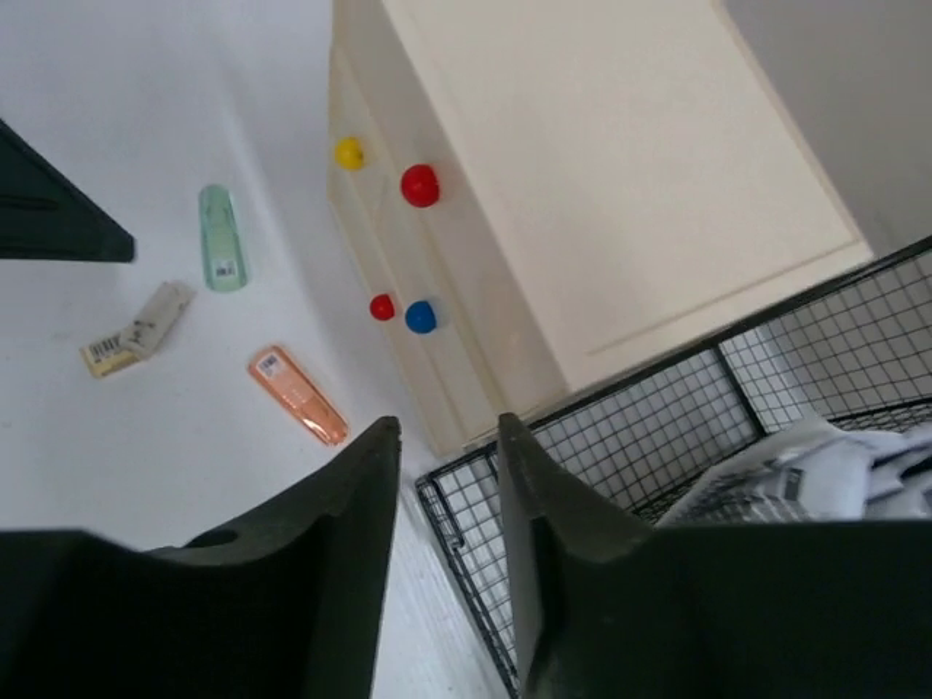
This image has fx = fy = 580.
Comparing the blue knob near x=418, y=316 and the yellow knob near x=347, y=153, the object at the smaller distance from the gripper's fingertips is the blue knob.
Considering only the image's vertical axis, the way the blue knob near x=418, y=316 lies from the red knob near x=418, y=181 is down.
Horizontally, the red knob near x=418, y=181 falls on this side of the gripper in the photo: left
